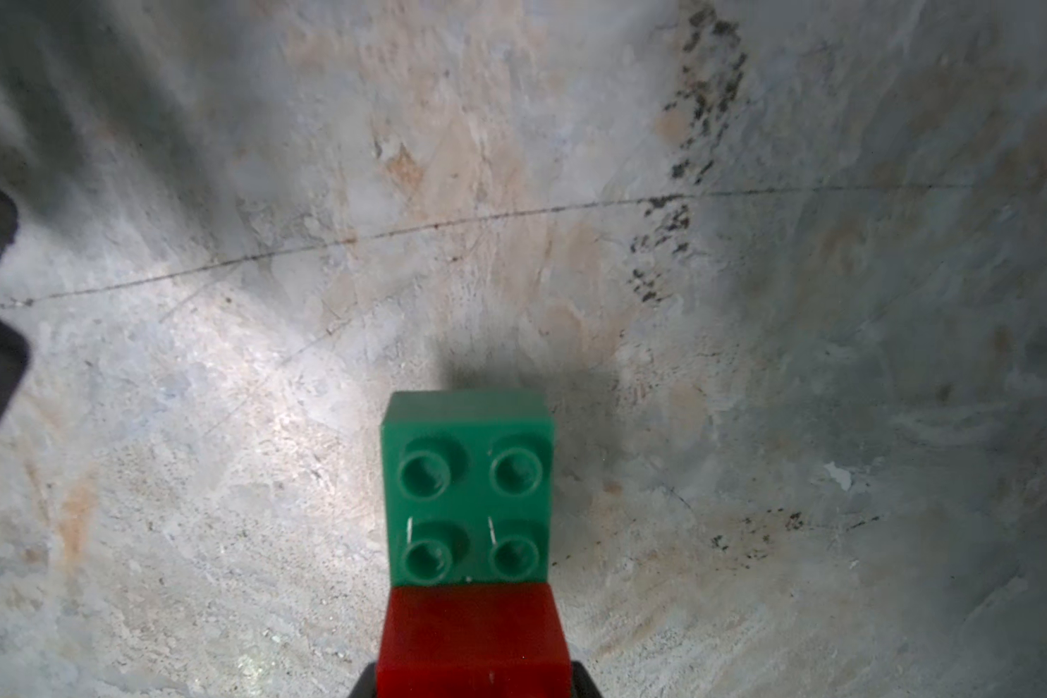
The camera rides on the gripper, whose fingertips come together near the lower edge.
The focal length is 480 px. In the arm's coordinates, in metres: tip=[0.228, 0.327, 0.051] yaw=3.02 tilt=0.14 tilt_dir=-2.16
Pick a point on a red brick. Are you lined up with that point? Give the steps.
Red brick: at (470, 636)
Going straight down, the gripper lands at: (464, 689)
Error right in the image: about 0.001 m
Error up in the image: about 0.019 m
Image right, in the arm's axes = (cos(yaw), sin(yaw)) = (cos(3.02), sin(3.02)) = (-0.993, 0.121)
Image up, in the arm's axes = (-sin(yaw), cos(yaw)) = (-0.121, -0.993)
Move = error right * image right + error up * image up = 0.001 * (-0.993, 0.121) + 0.019 * (-0.121, -0.993) = (-0.003, -0.019) m
New position = tip + move = (0.228, 0.327) + (-0.003, -0.019) = (0.225, 0.308) m
Distance to move = sqrt((-0.003)^2 + (-0.019)^2) = 0.019 m
Lined up (within 0.02 m)? 0.019 < 0.02, so yes
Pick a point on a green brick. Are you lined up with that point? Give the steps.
Green brick: at (468, 489)
Going straight down, the gripper lands at: (464, 689)
Error right in the image: about 0.001 m
Error up in the image: about 0.039 m
Image right, in the arm's axes = (cos(yaw), sin(yaw)) = (cos(3.02), sin(3.02)) = (-0.993, 0.121)
Image up, in the arm's axes = (-sin(yaw), cos(yaw)) = (-0.121, -0.993)
Move = error right * image right + error up * image up = 0.001 * (-0.993, 0.121) + 0.039 * (-0.121, -0.993) = (-0.006, -0.039) m
New position = tip + move = (0.228, 0.327) + (-0.006, -0.039) = (0.222, 0.288) m
Distance to move = sqrt((-0.006)^2 + (-0.039)^2) = 0.039 m
Lined up (within 0.02 m)? 0.039 >= 0.02, so no
